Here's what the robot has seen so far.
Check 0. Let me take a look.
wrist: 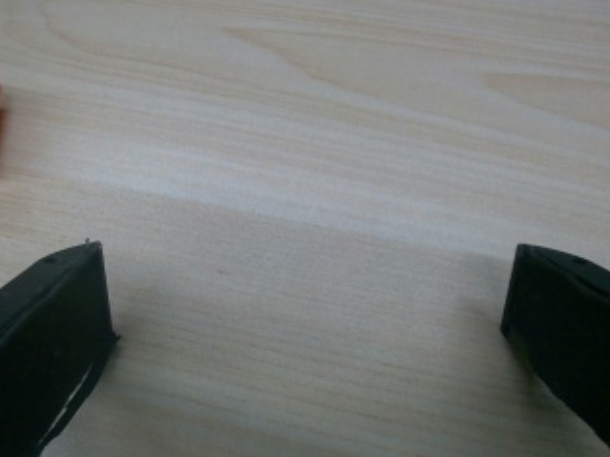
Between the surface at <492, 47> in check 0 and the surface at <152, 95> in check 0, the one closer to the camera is the surface at <152, 95> in check 0.
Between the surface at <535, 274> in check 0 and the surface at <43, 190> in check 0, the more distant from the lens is the surface at <43, 190> in check 0.
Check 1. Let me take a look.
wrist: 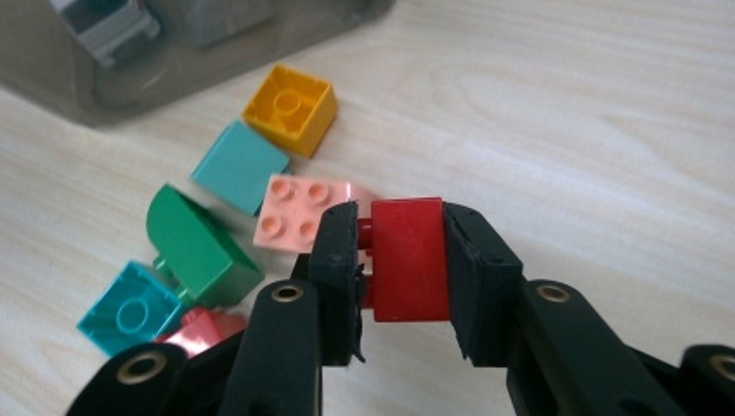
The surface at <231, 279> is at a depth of 5.7 in.
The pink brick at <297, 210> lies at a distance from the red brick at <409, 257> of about 2.7 in.
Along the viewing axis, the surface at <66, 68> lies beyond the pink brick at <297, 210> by 1.0 in.
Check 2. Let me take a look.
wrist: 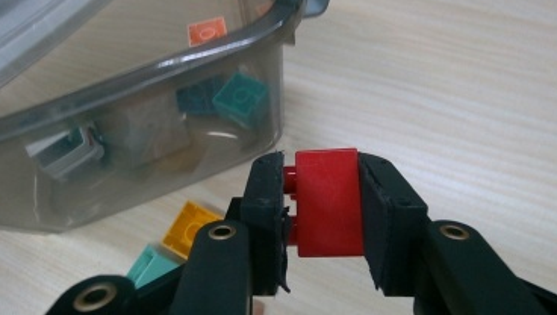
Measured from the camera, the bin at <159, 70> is 4.9 in away.
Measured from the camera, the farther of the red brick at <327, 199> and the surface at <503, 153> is the surface at <503, 153>.
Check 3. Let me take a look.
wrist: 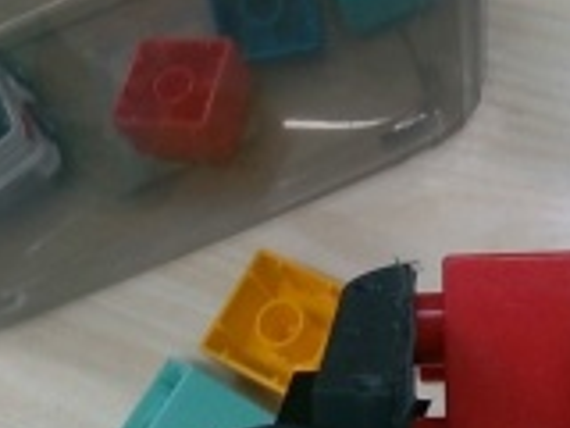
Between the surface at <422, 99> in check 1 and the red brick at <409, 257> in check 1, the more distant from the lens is the surface at <422, 99> in check 1.
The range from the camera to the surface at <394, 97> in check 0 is 5.3 in.
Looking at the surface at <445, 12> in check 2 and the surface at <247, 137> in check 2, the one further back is the surface at <445, 12> in check 2.
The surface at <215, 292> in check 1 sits 5.6 in from the camera.
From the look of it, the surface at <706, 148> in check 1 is 6.4 in from the camera.
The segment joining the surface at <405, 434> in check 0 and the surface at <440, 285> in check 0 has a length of 1.4 in.
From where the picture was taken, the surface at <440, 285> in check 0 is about 4.2 in away.
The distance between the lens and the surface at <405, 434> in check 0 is 3.5 in.
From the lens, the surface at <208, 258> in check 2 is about 2.5 in away.
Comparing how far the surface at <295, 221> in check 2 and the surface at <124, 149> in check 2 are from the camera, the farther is the surface at <124, 149> in check 2.
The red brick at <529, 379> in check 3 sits 3.5 in from the camera.
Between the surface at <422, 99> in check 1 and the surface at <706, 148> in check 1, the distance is 5.0 in.
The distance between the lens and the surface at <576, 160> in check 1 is 6.6 in.
